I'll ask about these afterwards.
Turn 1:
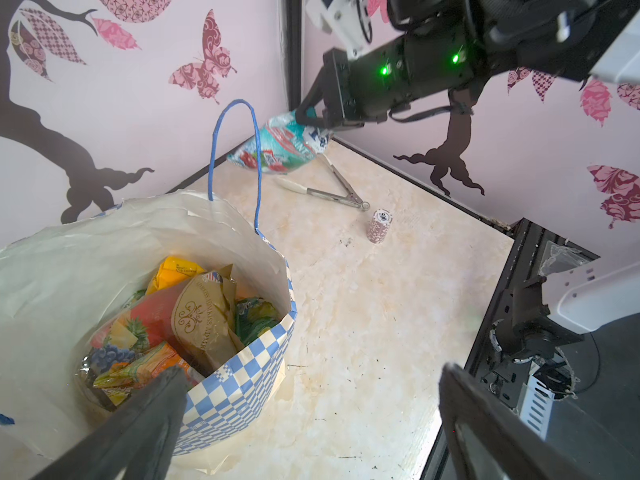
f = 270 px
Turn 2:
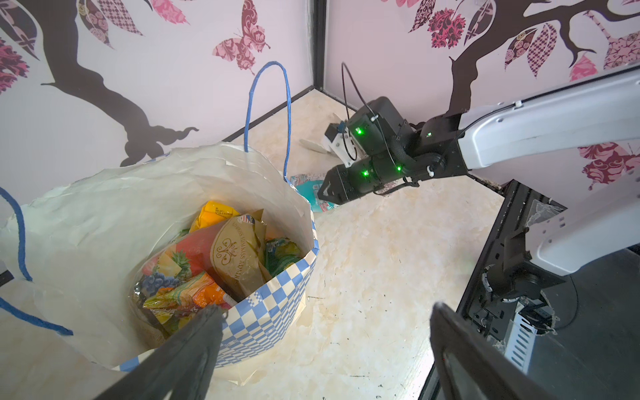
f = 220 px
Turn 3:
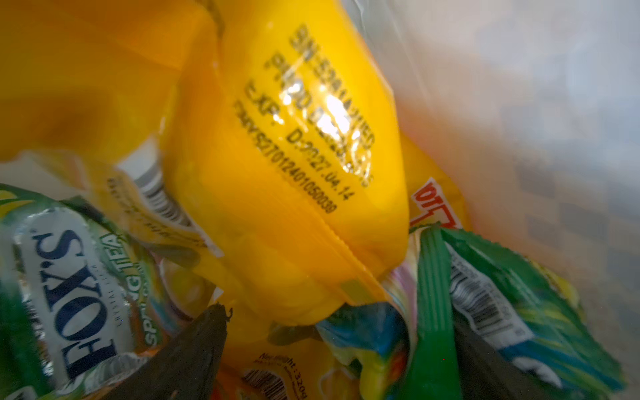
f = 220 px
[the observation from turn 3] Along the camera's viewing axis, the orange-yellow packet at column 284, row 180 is 2.1 inches out.
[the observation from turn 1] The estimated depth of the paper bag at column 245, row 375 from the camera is 9.4 inches.
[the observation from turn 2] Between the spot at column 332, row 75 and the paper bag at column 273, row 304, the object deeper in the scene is the spot at column 332, row 75.
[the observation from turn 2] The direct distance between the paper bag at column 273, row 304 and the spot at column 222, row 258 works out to 5.0 inches.
